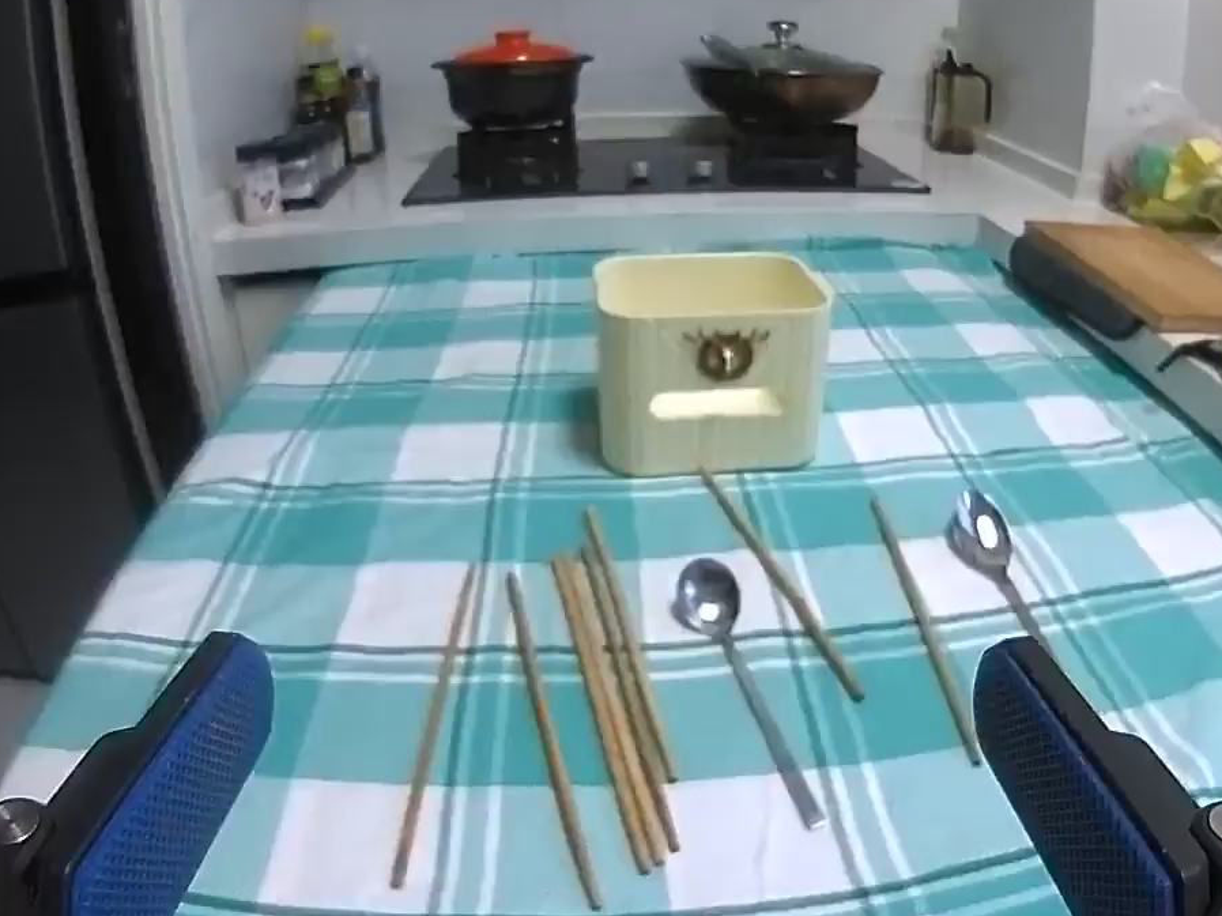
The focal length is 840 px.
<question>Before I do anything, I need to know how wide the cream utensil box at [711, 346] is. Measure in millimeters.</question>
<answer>155</answer>
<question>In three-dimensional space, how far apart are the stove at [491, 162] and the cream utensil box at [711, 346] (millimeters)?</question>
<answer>761</answer>
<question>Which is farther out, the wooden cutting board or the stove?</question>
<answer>stove</answer>
